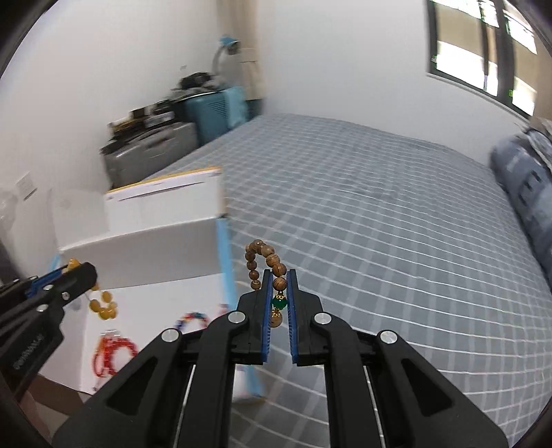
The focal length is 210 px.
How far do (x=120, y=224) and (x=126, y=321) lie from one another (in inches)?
11.46

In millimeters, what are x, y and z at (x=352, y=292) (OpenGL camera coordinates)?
(117, -113, -329)

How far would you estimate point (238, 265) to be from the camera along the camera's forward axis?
0.375 metres

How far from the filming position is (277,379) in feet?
0.730

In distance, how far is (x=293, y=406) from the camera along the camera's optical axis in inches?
7.55

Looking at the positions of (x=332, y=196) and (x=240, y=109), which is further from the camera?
(x=240, y=109)

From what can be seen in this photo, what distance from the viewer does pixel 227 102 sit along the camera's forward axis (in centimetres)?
100.7

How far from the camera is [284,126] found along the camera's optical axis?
1.041m

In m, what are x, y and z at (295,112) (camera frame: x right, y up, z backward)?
(0.081, 0.680, -1.162)

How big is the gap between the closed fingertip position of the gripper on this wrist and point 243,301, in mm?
44

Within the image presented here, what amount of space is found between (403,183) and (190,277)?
710 mm

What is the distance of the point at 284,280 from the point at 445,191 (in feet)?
2.653

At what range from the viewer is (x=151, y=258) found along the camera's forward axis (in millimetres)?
296

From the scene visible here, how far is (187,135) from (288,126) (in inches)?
20.40

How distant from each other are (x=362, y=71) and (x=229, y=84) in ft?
2.585

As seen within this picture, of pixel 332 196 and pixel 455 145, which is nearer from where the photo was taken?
pixel 332 196

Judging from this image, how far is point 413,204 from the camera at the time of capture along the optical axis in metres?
0.558

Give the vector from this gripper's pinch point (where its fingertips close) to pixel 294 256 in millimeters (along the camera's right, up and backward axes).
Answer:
(22, -23, -266)

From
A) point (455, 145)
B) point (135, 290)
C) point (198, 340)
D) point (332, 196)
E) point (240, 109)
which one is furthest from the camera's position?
point (240, 109)

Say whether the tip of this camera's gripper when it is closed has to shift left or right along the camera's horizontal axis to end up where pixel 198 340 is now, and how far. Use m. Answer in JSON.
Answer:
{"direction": "left", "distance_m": 0.033}

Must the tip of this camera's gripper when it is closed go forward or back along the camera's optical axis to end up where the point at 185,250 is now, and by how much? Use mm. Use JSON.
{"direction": "forward", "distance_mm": 178}

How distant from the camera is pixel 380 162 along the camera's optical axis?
0.773 metres

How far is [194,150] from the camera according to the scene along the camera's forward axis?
95.3 centimetres

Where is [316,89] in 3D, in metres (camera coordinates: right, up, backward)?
(0.195, 0.767, -1.016)

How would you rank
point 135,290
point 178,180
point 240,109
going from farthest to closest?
point 240,109 > point 178,180 > point 135,290

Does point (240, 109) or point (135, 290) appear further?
point (240, 109)

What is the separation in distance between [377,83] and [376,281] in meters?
1.026
